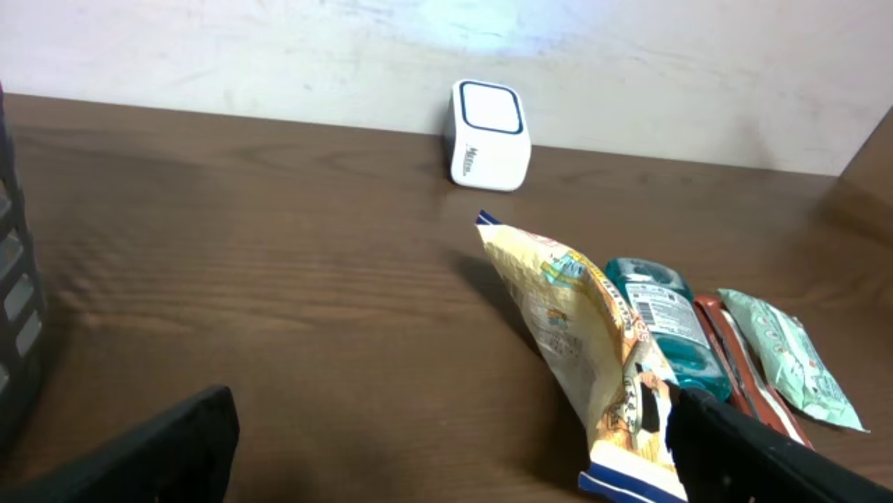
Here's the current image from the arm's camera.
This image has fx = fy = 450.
- Which way to the pale green packet from the tool tip, left or right?
- Right.
- Which way to the small white box-shaped scanner from the tool tip, left or right?
- Right.
- Along the gripper's axis, how far is the small white box-shaped scanner ahead of the jaws?
- 17.2 inches.
